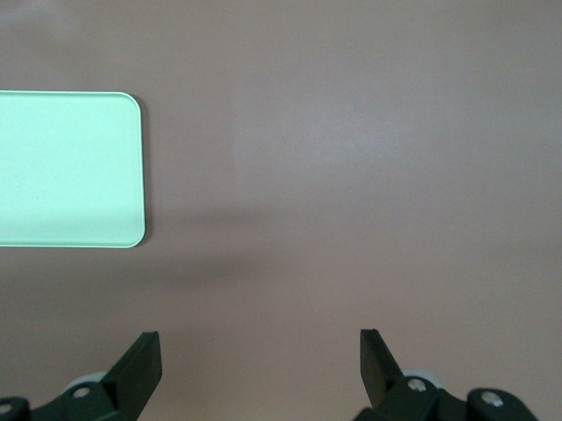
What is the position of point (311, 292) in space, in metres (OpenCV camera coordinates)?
(0.051, 0.145, 0.612)

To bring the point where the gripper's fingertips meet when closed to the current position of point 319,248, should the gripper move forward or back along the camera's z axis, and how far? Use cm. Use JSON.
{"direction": "forward", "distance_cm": 43.8}

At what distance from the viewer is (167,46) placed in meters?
0.561

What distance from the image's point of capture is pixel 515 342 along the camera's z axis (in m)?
0.622

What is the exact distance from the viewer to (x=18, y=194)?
588 mm

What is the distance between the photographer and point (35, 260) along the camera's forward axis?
607 millimetres

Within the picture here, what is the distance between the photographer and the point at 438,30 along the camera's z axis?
0.556 metres

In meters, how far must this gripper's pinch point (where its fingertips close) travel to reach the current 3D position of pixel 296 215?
0.436

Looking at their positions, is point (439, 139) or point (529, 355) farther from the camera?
point (529, 355)

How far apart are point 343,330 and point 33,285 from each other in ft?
1.873

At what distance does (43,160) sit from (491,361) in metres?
0.884

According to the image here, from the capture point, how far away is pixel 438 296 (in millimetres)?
612

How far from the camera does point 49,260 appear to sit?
1.991 ft

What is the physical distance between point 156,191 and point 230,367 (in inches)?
13.76

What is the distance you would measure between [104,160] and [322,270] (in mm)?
426

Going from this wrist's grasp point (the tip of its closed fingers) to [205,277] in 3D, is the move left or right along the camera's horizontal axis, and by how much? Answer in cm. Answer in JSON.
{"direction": "left", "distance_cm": 12.8}

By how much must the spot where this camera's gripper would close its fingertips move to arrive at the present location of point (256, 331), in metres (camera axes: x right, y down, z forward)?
(-0.037, 0.159, 0.458)

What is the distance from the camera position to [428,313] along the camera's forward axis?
616 mm

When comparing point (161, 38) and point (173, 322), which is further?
point (173, 322)

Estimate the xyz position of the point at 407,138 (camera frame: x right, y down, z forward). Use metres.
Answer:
(0.211, -0.126, 0.578)

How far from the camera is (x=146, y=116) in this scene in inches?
22.65

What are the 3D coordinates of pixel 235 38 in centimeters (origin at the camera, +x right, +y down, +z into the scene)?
(-7.8, -28.8, 55.9)

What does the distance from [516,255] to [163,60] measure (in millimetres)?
701

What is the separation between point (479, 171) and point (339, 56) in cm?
31.0

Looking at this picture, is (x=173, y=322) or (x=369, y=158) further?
(x=173, y=322)
